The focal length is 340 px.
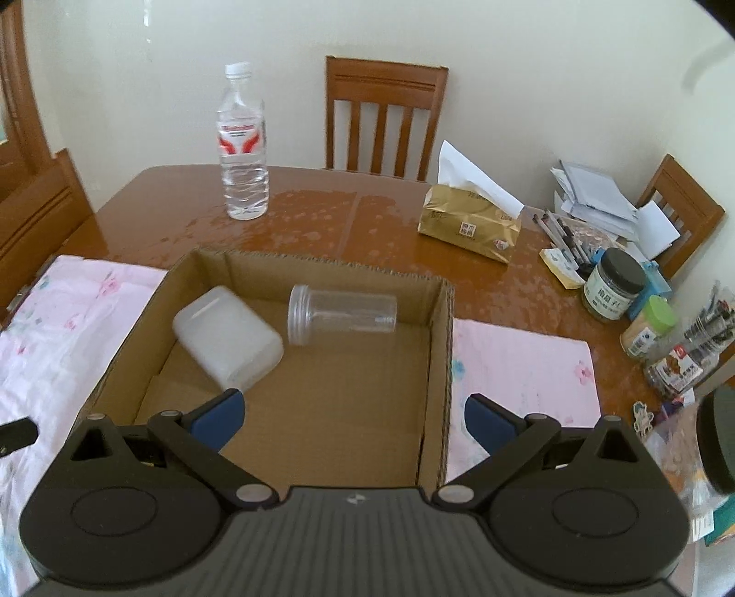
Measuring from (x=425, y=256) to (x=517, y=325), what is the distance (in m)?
0.146

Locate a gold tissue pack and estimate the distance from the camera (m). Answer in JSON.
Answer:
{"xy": [469, 221], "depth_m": 0.404}

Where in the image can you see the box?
[437, 349]

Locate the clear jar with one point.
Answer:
(342, 312)

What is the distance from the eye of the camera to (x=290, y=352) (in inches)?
12.06

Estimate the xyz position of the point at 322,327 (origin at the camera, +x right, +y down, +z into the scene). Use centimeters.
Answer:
(-2.7, 1.0, 27.7)

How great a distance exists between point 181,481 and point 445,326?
0.768 feet

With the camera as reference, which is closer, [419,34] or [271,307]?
[271,307]

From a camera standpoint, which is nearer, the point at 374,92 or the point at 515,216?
the point at 515,216

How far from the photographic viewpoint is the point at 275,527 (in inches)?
1.81

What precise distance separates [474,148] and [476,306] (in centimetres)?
94.3

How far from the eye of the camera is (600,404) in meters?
0.292

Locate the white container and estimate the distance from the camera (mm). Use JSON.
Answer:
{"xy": [228, 338], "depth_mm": 261}

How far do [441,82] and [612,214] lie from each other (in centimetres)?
67.3

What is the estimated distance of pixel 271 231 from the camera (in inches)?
17.40

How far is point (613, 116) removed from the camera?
0.805 meters

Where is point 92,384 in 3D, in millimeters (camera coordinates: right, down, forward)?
(-274, 72, 271)

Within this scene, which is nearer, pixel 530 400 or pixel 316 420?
pixel 316 420

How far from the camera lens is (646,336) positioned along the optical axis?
30.2cm

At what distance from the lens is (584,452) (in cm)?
6.2

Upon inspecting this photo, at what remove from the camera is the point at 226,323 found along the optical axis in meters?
0.269
